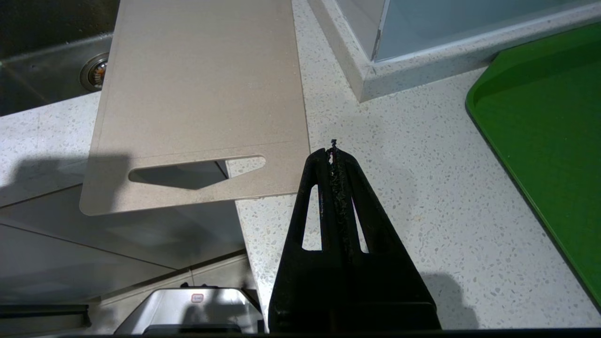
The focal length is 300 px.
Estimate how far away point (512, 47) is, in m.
0.375
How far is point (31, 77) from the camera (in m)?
0.654
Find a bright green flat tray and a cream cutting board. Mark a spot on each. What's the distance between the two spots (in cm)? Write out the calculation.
Bright green flat tray: at (544, 118), depth ≈ 36.7 cm
Cream cutting board: at (197, 94), depth ≈ 38.5 cm
Difference in the image plane ≈ 43.1 cm
Depth difference = 38.5 - 36.7 = 1.8 cm
Straight-line distance = sqrt(difference in the image plane^2 + depth difference^2) = sqrt(43.1^2 + 1.8^2) = 43.1 cm
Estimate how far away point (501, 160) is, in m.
0.342
